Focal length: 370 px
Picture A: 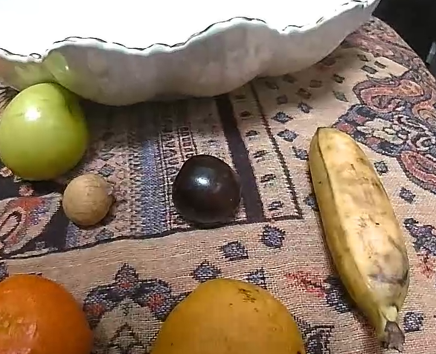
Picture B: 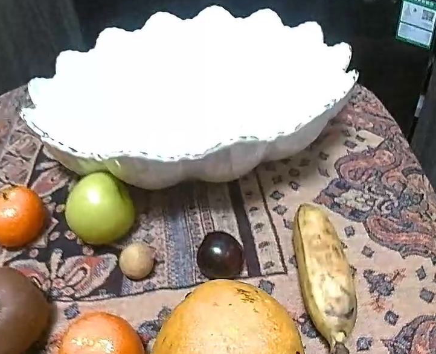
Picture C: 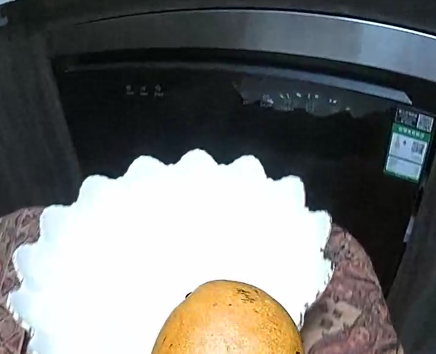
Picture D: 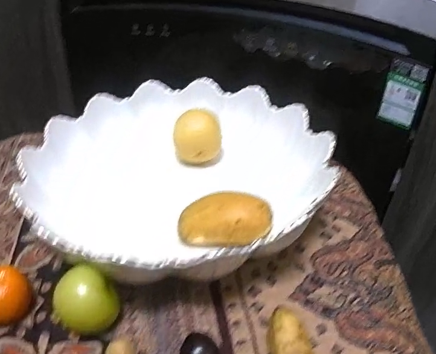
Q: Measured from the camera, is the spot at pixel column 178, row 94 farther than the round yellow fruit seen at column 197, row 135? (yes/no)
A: yes
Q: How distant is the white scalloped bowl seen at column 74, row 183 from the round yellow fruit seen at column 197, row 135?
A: 0.131 metres
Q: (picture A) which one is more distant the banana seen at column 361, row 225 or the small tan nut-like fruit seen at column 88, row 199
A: the small tan nut-like fruit
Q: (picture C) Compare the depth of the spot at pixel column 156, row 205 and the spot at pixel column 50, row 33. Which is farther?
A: the spot at pixel column 50, row 33
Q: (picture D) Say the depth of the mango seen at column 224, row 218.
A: 0.285 metres
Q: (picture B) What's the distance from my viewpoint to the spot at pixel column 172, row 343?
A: 0.091 metres
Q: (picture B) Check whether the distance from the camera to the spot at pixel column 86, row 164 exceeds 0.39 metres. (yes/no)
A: no
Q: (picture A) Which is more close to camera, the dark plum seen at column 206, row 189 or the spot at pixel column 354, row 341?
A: the spot at pixel column 354, row 341
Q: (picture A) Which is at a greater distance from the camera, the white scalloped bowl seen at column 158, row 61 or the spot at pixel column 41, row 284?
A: the white scalloped bowl seen at column 158, row 61
